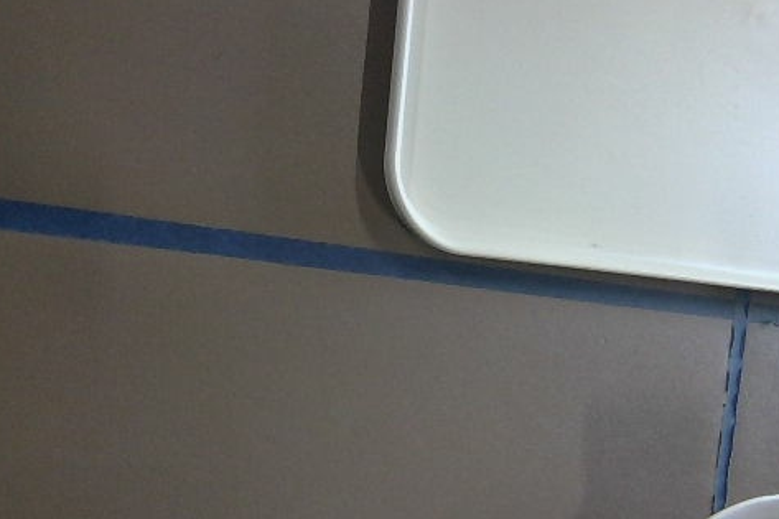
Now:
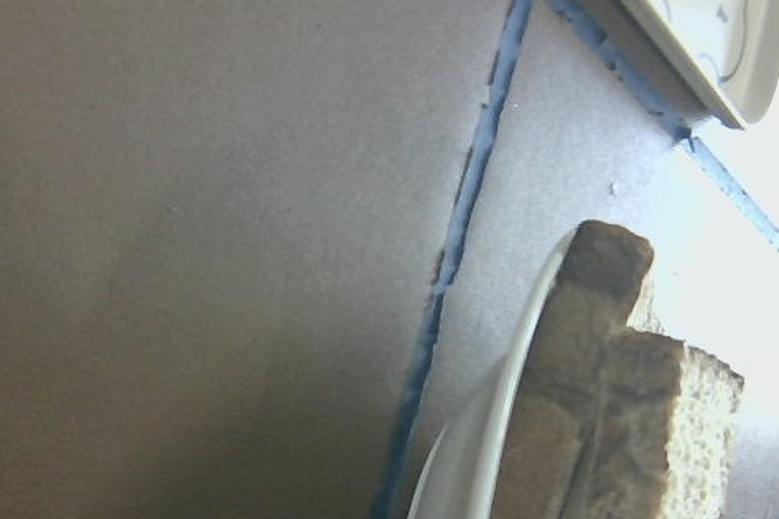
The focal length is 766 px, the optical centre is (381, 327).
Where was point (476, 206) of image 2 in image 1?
[729, 461]
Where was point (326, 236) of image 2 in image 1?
[641, 516]
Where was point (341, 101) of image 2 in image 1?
[637, 448]
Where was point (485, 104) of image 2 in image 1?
[724, 404]
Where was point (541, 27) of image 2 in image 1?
[755, 337]
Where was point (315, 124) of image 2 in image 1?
[626, 466]
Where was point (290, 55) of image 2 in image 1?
[608, 441]
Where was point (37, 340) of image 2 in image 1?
out of view
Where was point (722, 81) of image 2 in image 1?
out of view
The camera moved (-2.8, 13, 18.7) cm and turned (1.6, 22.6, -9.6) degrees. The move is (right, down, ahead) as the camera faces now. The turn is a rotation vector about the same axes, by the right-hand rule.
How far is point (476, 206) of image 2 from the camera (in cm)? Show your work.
Match in image 1: (729, 461)
Lens distortion: small
Without the rotation = (729, 461) rotated by (-1.6, -22.6, 9.6) degrees = (382, 499)
Parallax in y = 499 − 206 = 293 px
Pixels from centre = 499 − 327 = 172 px
Depth = (focal length × move down − pixels from centre × move ahead) / parallax = (766 × 13 − 172 × 18.7) / 293 = (9958 − 3216.4) / 293 = 6741.6 / 293 = 23.0 cm
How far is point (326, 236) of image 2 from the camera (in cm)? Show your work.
Match in image 1: (641, 516)
Lens distortion: small
Without the rotation = (641, 516) rotated by (-1.6, -22.6, 9.6) degrees = (296, 545)
Parallax in y = 545 − 236 = 309 px
Pixels from centre = 545 − 327 = 218 px
Depth = (focal length × move down − pixels from centre × move ahead) / parallax = (766 × 13 − 218 × 18.7) / 309 = (9958 − 4076.6) / 309 = 5881.4 / 309 = 19.0 cm
